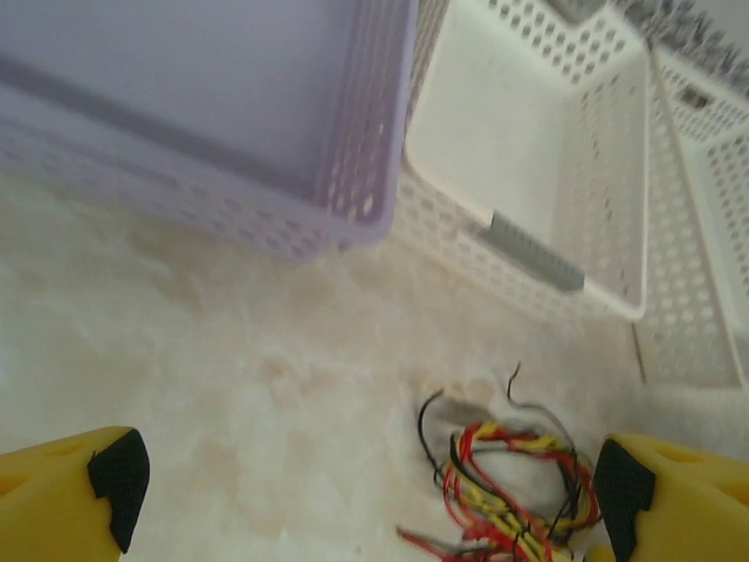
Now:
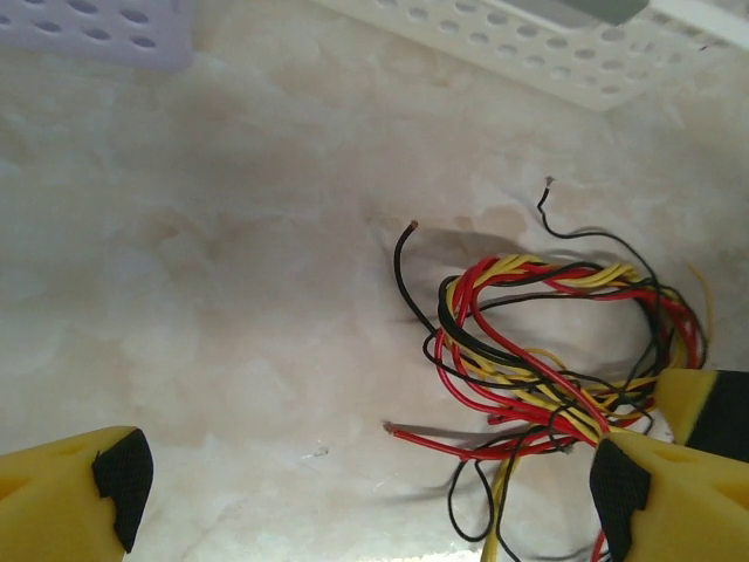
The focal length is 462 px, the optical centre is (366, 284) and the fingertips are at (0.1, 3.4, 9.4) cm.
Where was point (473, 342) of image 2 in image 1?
[468, 478]
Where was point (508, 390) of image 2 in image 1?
[485, 515]
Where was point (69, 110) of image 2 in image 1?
[228, 279]
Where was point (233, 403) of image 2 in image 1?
[303, 506]
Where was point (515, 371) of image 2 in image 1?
[495, 502]
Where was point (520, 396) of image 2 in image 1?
[493, 521]
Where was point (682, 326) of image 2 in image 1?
[587, 483]
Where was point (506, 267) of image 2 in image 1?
[488, 427]
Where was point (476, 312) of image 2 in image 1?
[468, 456]
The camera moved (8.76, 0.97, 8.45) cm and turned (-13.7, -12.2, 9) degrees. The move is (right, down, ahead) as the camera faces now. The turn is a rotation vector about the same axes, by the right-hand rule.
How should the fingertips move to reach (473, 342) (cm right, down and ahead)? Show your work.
Match in image 1: (468, 478)
Lens distortion: small
Corrected for the turn = (468, 478) rotated by (13.7, 12.2, -9) degrees = (589, 342)
Disparity in x = 589 - 473 = 116 px
Pixels from centre = 589 - 366 = 223 px
Depth = (focal length × move right - pixels from centre × move ahead) / disparity = (462 × 8.76 - 223 × 8.45) / 116 = (4047.12 - 1884.35) / 116 = 2162.77 / 116 = 18.6 cm
Right of the camera = (x - centre x) × depth / focal length = (473 - 366) × 18.6 / 462 = 4.3 cm
Down from the camera = (y - centre y) × depth / focal length = (342 - 284) × 18.6 / 462 = 2.3 cm
Offset = (right, down, depth) - fingertips = (4.3, 2.3, 18.6) - (0.1, 3.4, 9.4) = (4.2, -1.1, 9.2) cm
Would the fingertips close on that exact spot? no
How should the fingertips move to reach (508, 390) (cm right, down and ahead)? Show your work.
Match in image 1: (485, 515)
Lens distortion: small
Corrected for the turn = (485, 515) rotated by (13.7, 12.2, -9) degrees = (610, 375)
Disparity in x = 610 - 508 = 102 px
Pixels from centre = 610 - 366 = 244 px
Depth = (focal length × move right - pixels from centre × move ahead) / disparity = (462 × 8.76 - 244 × 8.45) / 102 = (4047.12 - 2061.8) / 102 = 1985.32 / 102 = 19.5 cm
Right of the camera = (x - centre x) × depth / focal length = (508 - 366) × 19.5 / 462 = 6.0 cm
Down from the camera = (y - centre y) × depth / focal length = (390 - 284) × 19.5 / 462 = 4.5 cm
Offset = (right, down, depth) - fingertips = (6.0, 4.5, 19.5) - (0.1, 3.4, 9.4) = (5.9, 1.1, 10.1) cm
Would the fingertips close on that exact spot? no
